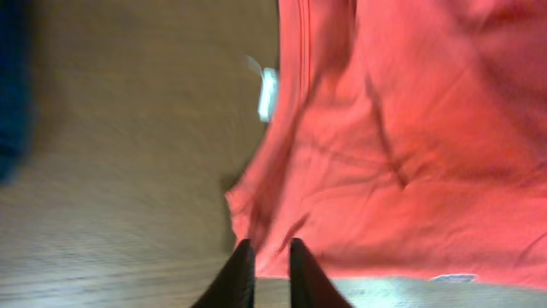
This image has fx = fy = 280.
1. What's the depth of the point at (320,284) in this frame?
63 mm.
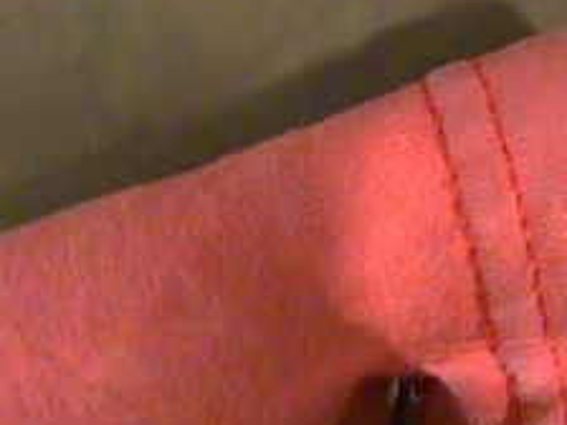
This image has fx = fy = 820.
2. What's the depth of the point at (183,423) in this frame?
101 mm.
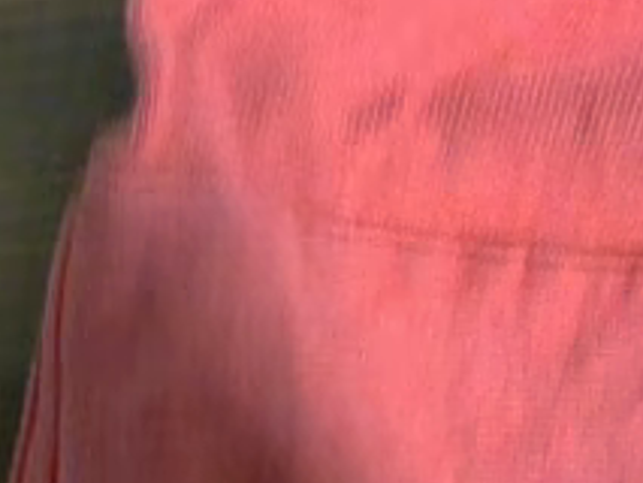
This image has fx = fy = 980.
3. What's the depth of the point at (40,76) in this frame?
96 mm.
